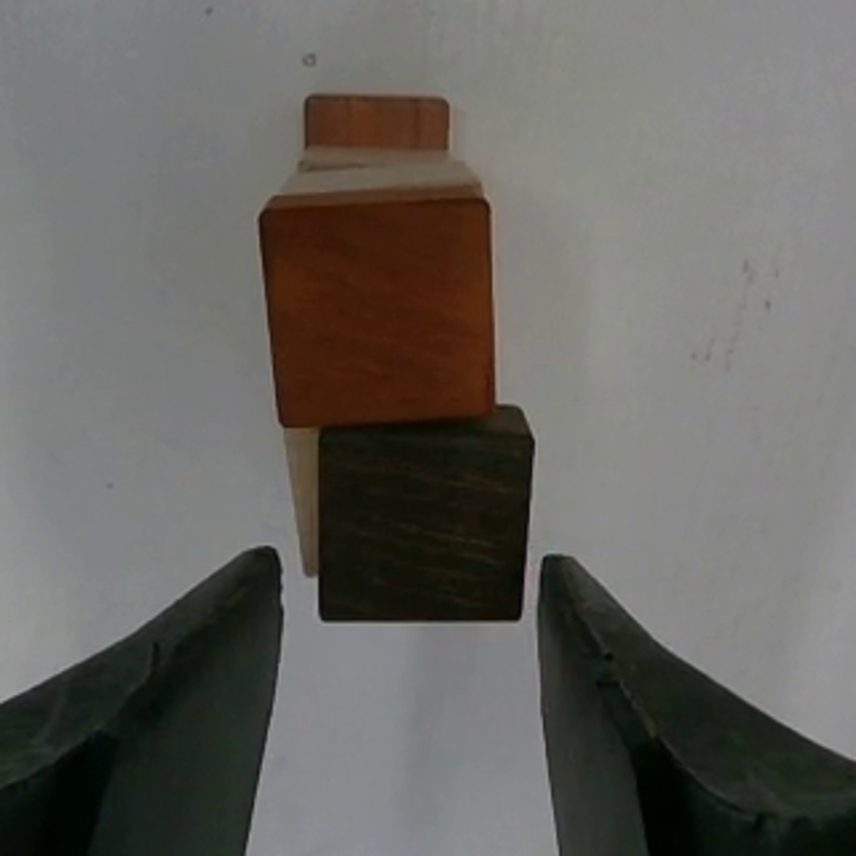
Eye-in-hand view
- range to the red-brown block at (x=375, y=306) from gripper tips: 38 mm
- measured fingertip distance to the dark brown block at (x=423, y=514): 10 mm
